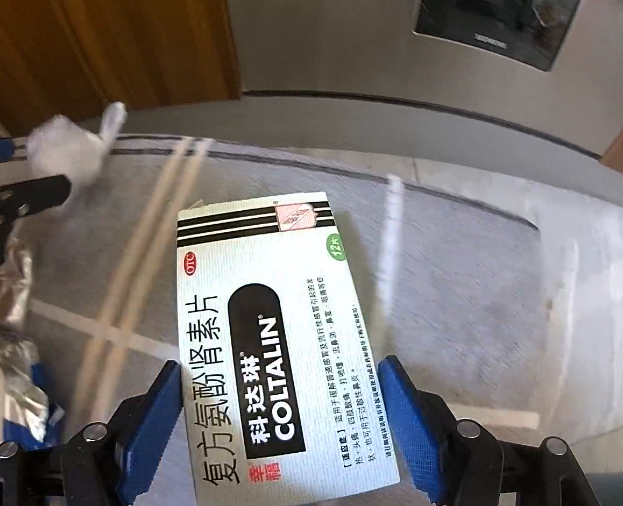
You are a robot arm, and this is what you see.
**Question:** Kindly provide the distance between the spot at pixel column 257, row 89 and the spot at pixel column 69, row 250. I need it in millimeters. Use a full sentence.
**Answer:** The vector from the spot at pixel column 257, row 89 to the spot at pixel column 69, row 250 has a length of 319 millimeters.

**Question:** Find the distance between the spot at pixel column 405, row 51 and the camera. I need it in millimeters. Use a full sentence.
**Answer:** The distance between the lens and the spot at pixel column 405, row 51 is 322 millimeters.

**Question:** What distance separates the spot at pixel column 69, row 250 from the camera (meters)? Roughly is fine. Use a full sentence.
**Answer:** Along the camera's viewing axis, the spot at pixel column 69, row 250 is 0.16 meters out.

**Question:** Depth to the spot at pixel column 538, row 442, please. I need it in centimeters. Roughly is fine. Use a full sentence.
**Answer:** From the lens, the spot at pixel column 538, row 442 is about 11 centimeters away.

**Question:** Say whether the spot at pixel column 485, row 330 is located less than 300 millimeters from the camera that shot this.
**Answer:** Yes.

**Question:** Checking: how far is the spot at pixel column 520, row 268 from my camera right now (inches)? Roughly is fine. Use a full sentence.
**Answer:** The spot at pixel column 520, row 268 is at a depth of 6 inches.

